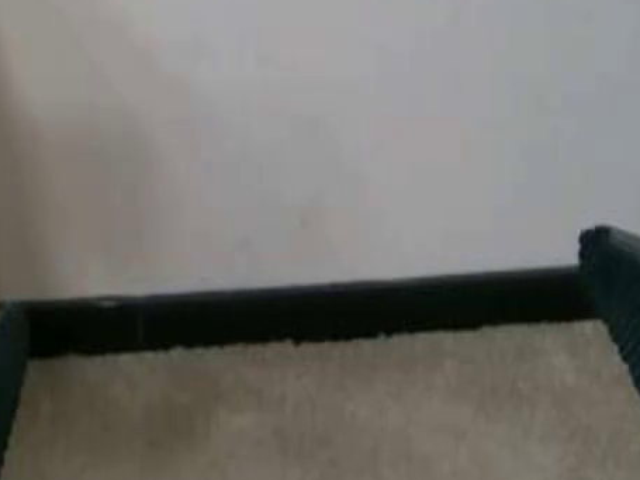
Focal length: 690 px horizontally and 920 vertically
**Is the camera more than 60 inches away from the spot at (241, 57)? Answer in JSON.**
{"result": false}

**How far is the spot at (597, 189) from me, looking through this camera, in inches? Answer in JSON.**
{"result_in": 29.5}

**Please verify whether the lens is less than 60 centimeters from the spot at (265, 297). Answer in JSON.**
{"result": false}

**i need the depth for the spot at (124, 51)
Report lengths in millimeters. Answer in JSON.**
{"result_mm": 647}

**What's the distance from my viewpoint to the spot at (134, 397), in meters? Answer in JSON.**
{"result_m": 0.707}

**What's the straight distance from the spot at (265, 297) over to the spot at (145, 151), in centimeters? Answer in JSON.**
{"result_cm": 18.0}

